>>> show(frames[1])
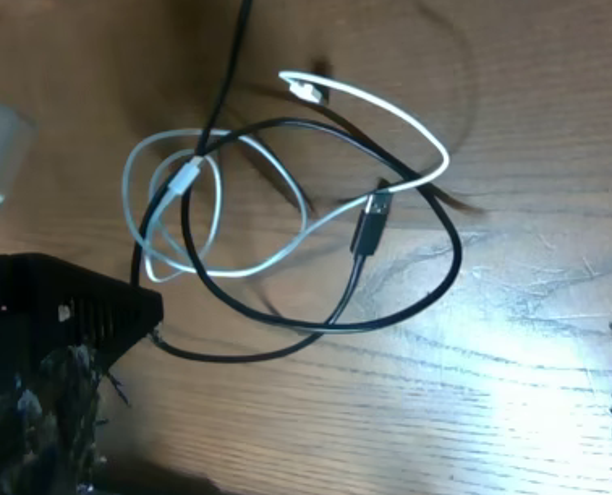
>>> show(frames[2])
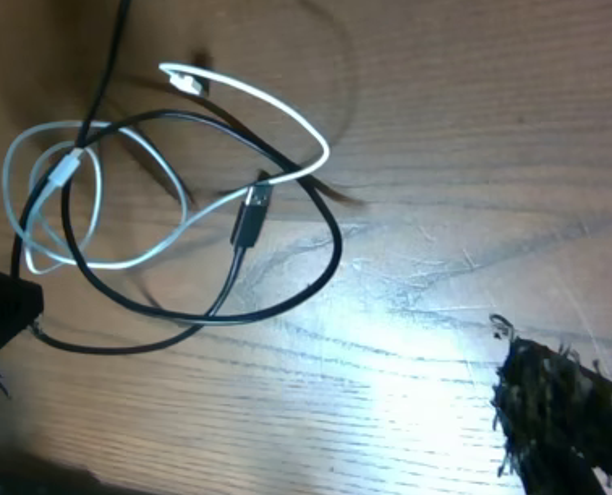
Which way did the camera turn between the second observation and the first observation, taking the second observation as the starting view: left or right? left
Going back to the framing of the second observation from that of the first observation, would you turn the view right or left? right
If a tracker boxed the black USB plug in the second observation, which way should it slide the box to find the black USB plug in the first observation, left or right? right
